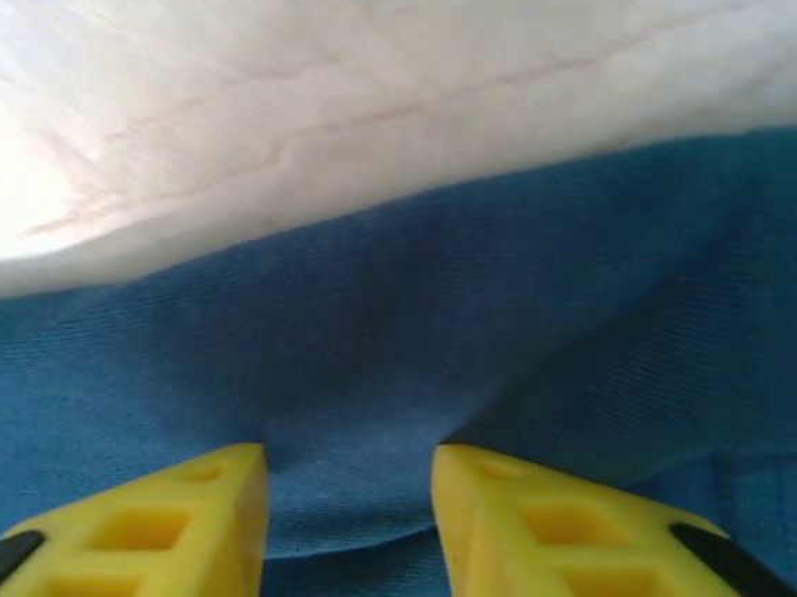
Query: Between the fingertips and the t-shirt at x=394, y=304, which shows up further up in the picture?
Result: the t-shirt at x=394, y=304
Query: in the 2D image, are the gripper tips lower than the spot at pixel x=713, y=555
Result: no
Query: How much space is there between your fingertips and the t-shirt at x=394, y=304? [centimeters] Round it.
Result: ~4 centimeters
